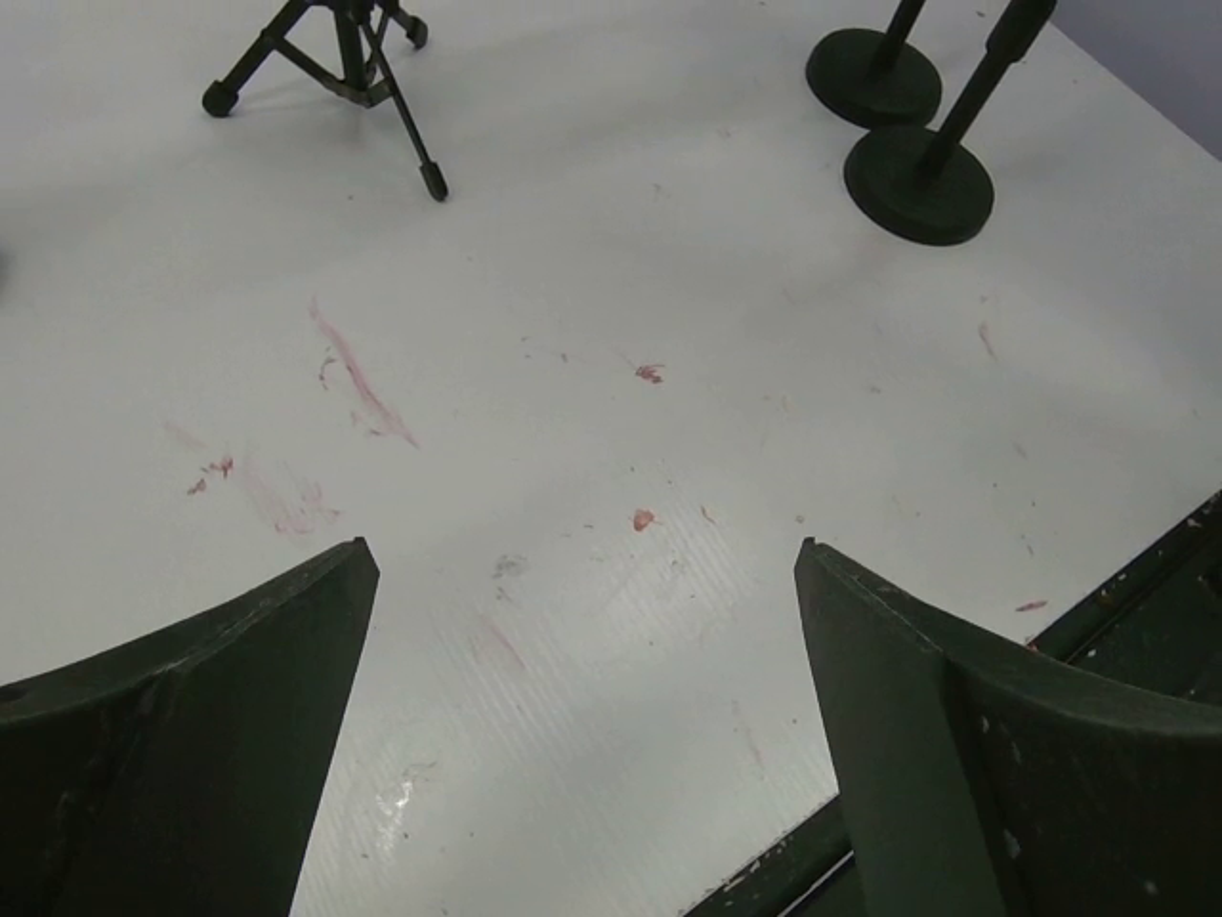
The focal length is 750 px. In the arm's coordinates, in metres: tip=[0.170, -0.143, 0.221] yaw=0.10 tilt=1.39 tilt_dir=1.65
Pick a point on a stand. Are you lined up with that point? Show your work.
Stand: pixel (367, 96)
Spot straight below the gripper: (534, 741)
Gap right in the image: about -0.130 m
Gap up in the image: about 0.382 m
Image right, in the arm's axes = (cos(yaw), sin(yaw)) = (cos(0.10), sin(0.10)) = (0.995, 0.100)
Image up, in the arm's axes = (-sin(yaw), cos(yaw)) = (-0.100, 0.995)
Move = gap right * image right + gap up * image up = -0.130 * (0.995, 0.100) + 0.382 * (-0.100, 0.995) = (-0.168, 0.367) m
New position = tip + move = (0.170, -0.143) + (-0.168, 0.367) = (0.002, 0.224) m
Length of the move = sqrt((-0.168)^2 + 0.367^2) = 0.404 m
Lined up (within 0.02 m)? 0.404 >= 0.02, so no
